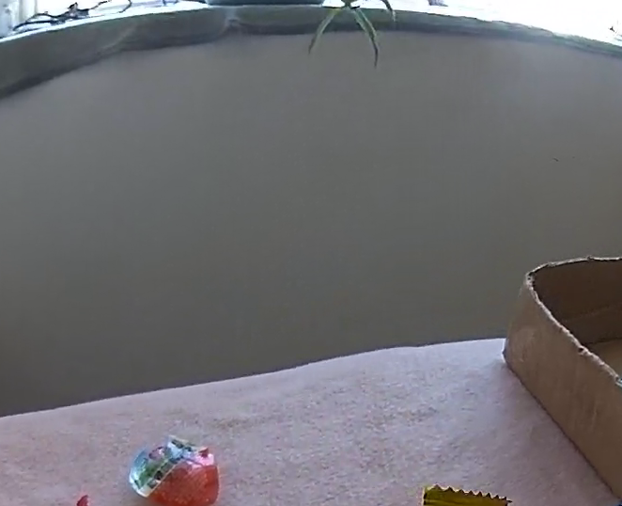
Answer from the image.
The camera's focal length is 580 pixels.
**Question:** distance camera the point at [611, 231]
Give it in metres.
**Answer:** roughly 0.839 metres

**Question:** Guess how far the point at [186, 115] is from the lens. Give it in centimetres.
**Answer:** roughly 64.0 centimetres

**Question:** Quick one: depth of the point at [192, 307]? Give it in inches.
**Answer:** roughly 29.0 inches

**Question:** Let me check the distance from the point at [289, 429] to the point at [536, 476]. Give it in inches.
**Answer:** roughly 5.1 inches

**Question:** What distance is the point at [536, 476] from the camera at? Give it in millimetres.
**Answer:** roughly 253 millimetres

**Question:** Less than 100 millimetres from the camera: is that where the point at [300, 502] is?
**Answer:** no

